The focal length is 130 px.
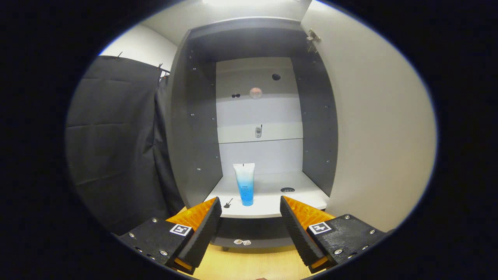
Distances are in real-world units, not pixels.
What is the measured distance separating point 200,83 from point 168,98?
174 millimetres

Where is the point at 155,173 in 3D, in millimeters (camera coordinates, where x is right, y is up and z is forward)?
(-602, -226, 579)

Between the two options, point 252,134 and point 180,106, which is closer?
point 180,106

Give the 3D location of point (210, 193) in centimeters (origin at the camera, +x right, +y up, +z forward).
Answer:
(-13.7, -19.3, 36.1)

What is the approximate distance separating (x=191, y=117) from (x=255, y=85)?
0.299 metres

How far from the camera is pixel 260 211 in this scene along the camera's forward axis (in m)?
0.260

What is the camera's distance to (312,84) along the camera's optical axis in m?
0.316

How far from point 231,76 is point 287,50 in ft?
0.897

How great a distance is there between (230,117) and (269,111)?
0.501 ft

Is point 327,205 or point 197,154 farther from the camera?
point 197,154

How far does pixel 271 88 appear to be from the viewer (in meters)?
0.460

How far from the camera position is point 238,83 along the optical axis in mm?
462

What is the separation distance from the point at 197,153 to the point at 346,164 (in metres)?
0.365

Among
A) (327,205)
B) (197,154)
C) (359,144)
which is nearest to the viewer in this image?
(359,144)

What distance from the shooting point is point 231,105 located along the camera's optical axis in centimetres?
47.5

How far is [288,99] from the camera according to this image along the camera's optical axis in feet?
1.516

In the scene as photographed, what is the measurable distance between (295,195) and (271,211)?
0.099m

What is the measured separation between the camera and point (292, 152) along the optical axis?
488mm

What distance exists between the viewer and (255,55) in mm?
410

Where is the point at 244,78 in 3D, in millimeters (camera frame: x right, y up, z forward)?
(-34, 302, 458)

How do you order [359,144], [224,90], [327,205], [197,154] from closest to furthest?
[359,144]
[327,205]
[197,154]
[224,90]

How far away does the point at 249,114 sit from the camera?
0.477 metres

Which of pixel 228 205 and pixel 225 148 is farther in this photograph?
pixel 225 148
